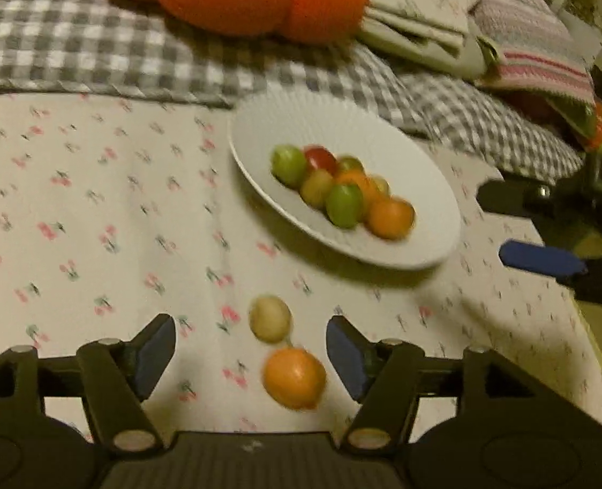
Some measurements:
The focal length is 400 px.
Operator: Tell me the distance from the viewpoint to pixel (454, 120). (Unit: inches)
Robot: 20.3 inches.
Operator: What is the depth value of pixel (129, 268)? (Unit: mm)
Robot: 226 millimetres.
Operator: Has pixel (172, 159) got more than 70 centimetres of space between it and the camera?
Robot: No.
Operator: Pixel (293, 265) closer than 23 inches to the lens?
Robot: Yes.
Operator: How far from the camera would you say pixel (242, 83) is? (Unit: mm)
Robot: 366 millimetres.
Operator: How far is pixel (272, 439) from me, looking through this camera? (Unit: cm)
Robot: 6.2 centimetres.
